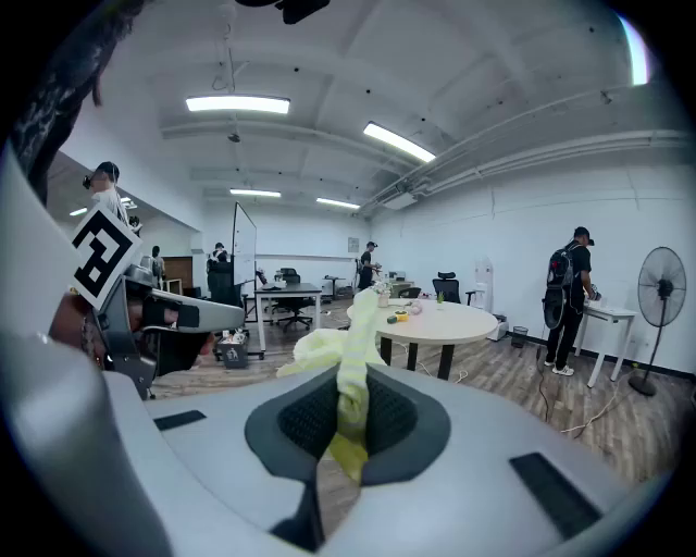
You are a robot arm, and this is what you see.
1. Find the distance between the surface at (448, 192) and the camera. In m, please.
3.32
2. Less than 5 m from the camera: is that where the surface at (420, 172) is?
Yes
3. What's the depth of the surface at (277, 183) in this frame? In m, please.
4.01
